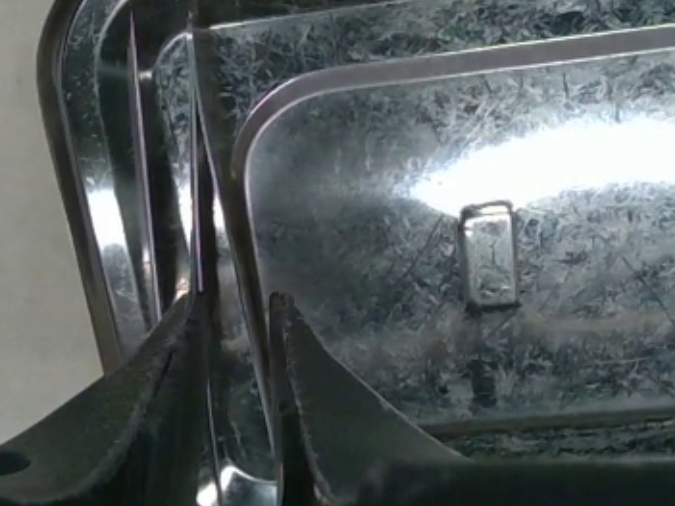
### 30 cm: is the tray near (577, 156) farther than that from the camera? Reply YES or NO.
NO

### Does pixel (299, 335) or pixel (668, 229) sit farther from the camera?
Pixel (668, 229) is further.

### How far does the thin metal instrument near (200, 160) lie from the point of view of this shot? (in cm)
Depth: 16.8 cm.

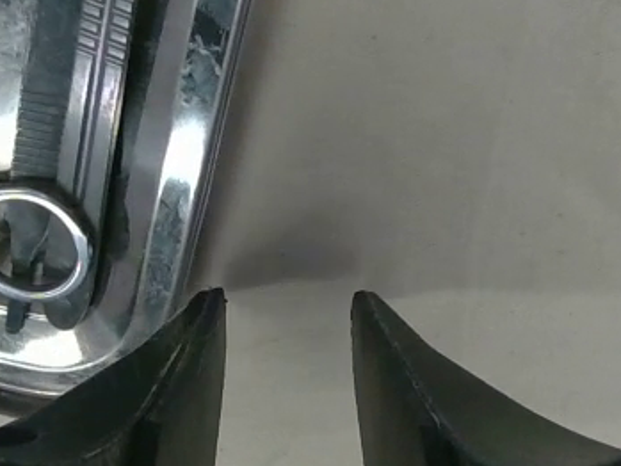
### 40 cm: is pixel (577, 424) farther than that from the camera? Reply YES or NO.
NO

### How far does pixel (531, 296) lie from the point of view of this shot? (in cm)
Depth: 15.9 cm.

